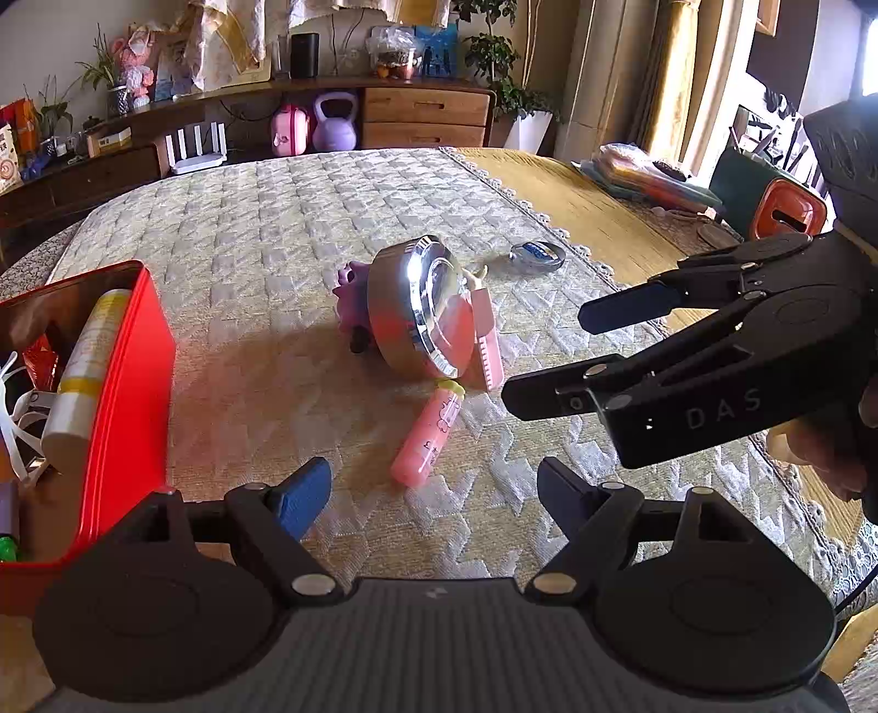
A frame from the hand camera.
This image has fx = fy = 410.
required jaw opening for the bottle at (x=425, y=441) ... 1.6 cm
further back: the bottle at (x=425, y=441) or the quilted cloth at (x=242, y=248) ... The quilted cloth
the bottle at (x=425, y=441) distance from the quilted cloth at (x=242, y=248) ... 24.6 cm
